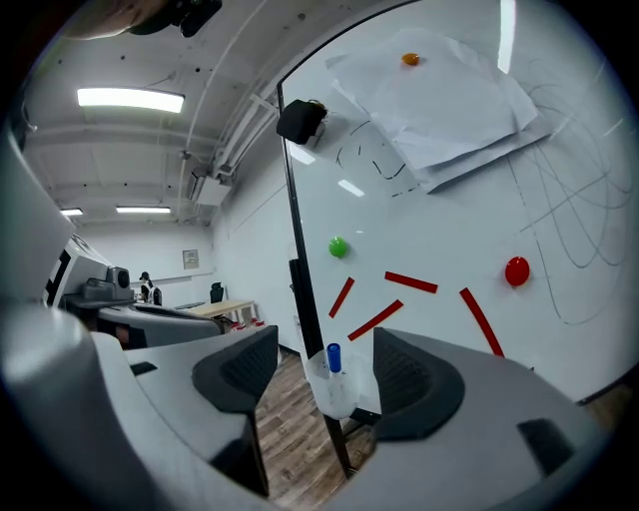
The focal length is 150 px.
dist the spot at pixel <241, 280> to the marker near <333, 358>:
297.9 centimeters
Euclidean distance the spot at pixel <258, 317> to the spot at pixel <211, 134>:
317.9 centimeters
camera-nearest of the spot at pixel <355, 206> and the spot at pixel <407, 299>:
the spot at pixel <407, 299>
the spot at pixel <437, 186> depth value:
13.6 centimeters
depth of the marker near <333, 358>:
16.0 centimeters
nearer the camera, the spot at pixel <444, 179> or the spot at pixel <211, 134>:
the spot at pixel <444, 179>
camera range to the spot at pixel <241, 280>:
266.6 centimeters
